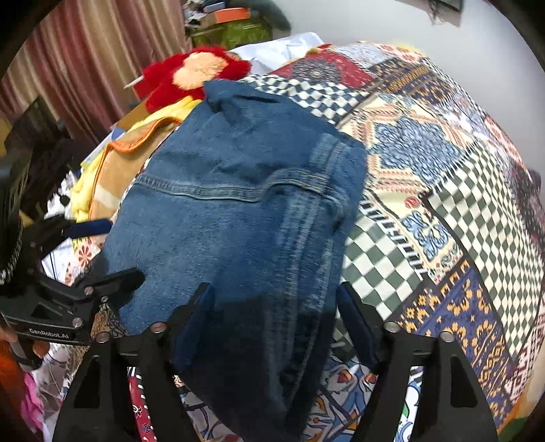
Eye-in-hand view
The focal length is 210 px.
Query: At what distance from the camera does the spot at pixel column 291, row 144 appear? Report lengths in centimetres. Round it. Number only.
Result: 13
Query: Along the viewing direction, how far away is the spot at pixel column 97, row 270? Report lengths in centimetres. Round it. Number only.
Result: 14
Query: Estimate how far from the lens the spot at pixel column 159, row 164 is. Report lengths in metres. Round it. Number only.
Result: 0.19
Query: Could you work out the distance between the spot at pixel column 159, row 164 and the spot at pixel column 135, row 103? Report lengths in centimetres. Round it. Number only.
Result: 94
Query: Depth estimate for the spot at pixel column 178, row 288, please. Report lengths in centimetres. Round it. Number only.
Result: 12
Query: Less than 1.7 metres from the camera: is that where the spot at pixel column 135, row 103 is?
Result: yep
